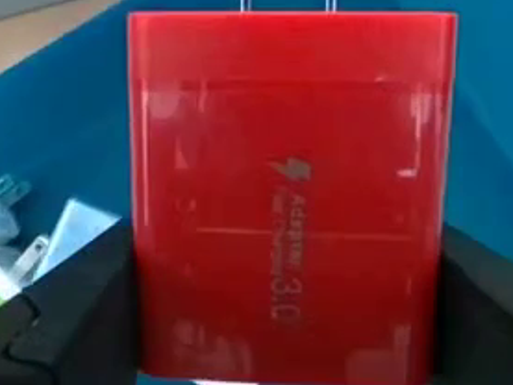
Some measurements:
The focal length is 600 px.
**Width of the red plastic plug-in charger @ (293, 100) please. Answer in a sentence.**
The width across the red plastic plug-in charger @ (293, 100) works out to 0.042 meters.

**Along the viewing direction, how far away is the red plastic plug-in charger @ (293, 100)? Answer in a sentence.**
The camera depth at the red plastic plug-in charger @ (293, 100) is 0.080 meters.

